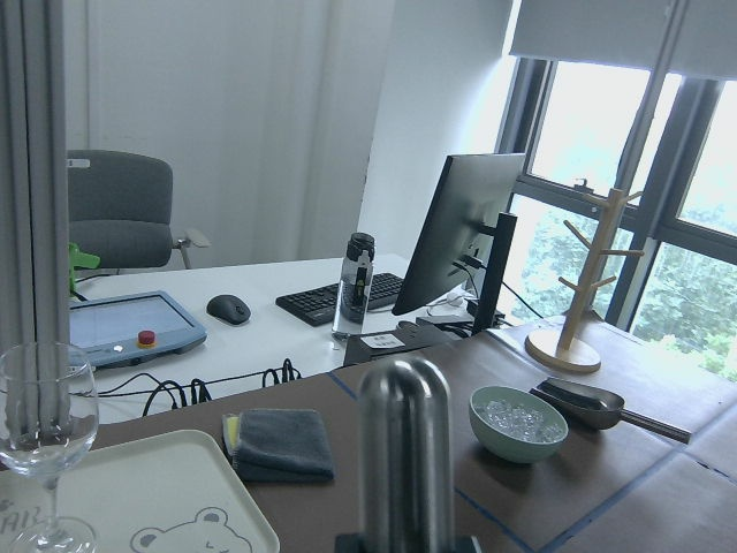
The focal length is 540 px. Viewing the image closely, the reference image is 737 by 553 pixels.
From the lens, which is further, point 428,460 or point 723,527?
point 723,527

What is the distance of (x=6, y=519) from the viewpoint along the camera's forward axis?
0.499 metres

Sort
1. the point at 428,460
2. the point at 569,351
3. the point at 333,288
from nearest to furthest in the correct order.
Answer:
the point at 428,460
the point at 569,351
the point at 333,288

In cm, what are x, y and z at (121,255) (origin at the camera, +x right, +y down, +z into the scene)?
(-94.5, -9.4, 204.5)

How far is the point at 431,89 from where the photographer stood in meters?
2.452

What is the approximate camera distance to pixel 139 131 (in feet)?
7.841

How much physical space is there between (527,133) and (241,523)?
8.913ft

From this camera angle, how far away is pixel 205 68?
97.05 inches

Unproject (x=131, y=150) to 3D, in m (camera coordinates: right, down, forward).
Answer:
(-1.062, -0.579, 2.397)

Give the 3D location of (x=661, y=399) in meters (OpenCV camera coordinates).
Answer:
(0.542, 0.222, 0.991)

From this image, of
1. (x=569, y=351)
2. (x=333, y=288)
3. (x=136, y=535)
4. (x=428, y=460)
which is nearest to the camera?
(x=428, y=460)

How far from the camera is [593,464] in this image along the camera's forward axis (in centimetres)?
75.8

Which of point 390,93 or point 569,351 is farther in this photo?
point 390,93

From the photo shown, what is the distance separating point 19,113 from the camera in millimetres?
453

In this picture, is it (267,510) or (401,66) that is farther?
(401,66)

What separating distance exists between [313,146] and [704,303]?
1.869m

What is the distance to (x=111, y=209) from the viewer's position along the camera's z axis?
6.666 feet

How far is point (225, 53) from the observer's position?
2.491 meters

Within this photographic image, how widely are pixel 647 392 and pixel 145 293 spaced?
1.040 meters

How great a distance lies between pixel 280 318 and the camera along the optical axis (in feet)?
4.104

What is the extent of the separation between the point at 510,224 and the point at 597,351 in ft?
1.082

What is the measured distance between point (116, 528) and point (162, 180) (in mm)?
1804

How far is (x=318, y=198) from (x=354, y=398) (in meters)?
1.881
